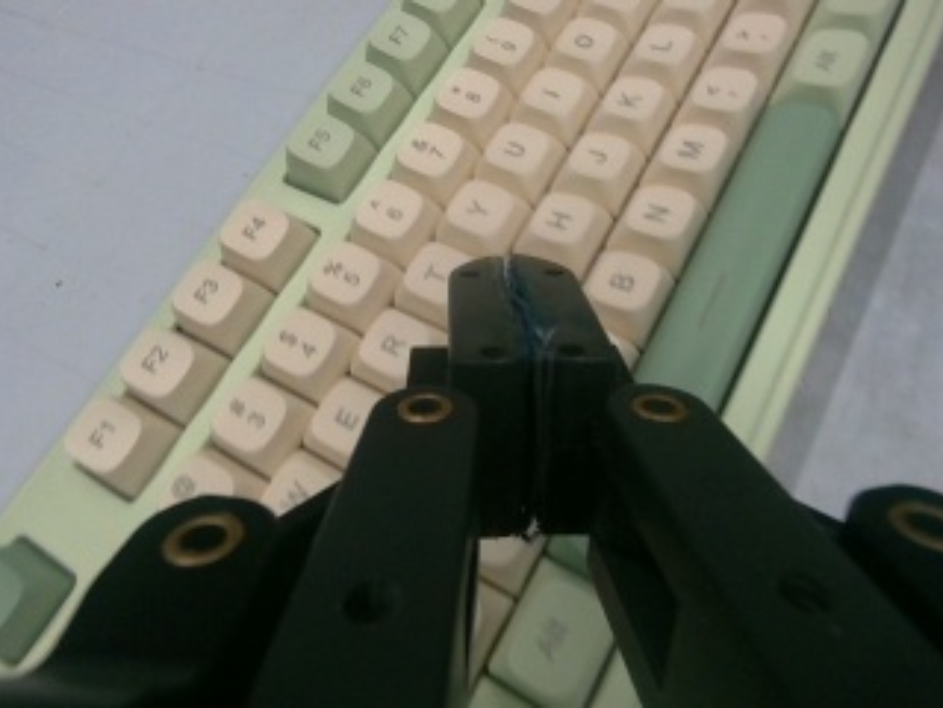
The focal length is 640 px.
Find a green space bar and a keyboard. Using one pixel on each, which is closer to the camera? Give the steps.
Green space bar: pixel (708, 323), depth ≈ 12.8 cm
Keyboard: pixel (646, 140), depth ≈ 15.2 cm
Comparison: 12.8 < 15.2
Answer: green space bar
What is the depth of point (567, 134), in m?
0.157
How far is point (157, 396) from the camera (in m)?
0.140
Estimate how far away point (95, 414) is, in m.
0.139
